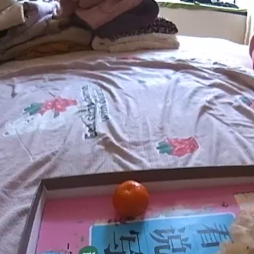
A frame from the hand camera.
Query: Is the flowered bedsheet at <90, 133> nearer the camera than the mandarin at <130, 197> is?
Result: nope
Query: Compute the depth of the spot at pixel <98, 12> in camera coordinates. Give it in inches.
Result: 44.2 in
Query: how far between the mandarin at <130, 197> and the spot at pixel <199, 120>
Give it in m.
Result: 0.280 m
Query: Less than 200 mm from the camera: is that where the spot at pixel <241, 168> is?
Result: nope
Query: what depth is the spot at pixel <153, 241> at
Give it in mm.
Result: 264 mm
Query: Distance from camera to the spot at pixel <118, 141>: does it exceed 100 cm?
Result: nope
